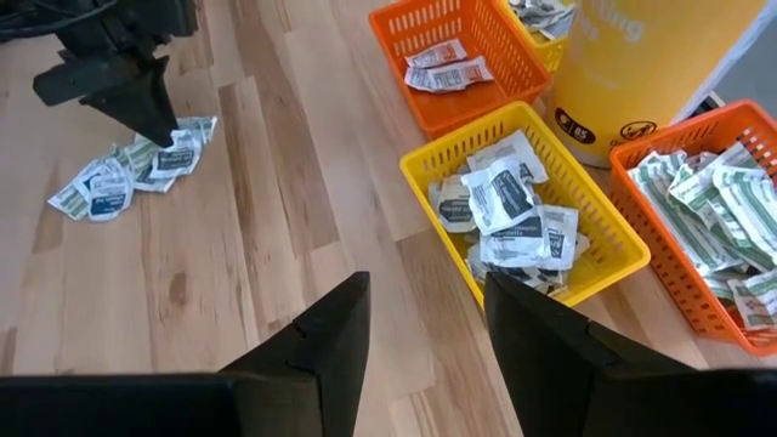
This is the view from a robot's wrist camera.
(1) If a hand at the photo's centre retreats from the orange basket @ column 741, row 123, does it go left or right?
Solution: left
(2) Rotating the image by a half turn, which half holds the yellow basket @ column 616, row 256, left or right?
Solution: left
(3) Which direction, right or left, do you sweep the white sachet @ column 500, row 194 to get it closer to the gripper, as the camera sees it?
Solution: left
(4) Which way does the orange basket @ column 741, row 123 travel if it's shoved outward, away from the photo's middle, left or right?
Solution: right
